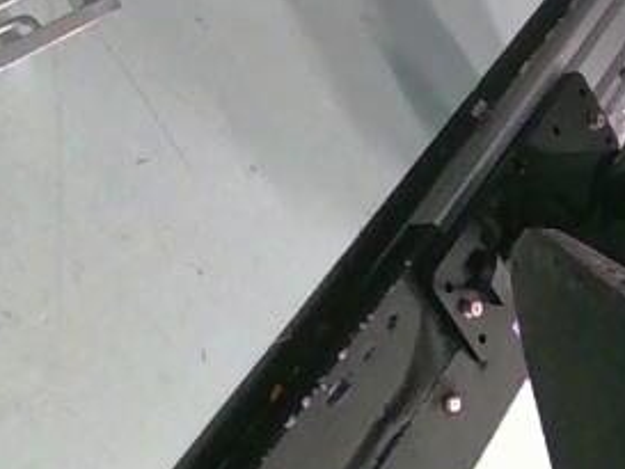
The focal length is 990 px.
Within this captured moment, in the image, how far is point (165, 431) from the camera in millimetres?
456

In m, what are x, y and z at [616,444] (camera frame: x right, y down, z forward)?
(0.033, 0.023, 0.113)

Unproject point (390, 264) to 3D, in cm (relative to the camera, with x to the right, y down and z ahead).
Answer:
(4.2, 1.5, 55.6)

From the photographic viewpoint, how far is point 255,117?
0.49m

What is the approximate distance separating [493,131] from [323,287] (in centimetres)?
16.3

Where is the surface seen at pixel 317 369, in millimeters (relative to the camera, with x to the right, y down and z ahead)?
(1, 68, 518)

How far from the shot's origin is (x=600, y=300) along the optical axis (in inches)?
4.61

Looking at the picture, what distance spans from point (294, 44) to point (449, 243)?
14.9cm

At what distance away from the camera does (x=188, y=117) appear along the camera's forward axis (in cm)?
46.6

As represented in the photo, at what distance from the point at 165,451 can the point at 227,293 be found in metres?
0.08

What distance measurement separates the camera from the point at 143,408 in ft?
1.47

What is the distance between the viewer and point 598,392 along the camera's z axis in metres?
0.12

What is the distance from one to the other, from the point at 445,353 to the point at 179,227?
18.9cm

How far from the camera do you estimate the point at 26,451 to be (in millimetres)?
412

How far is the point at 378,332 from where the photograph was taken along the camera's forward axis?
540 mm

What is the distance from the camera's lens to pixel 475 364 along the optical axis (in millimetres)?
587

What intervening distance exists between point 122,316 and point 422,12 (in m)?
0.26
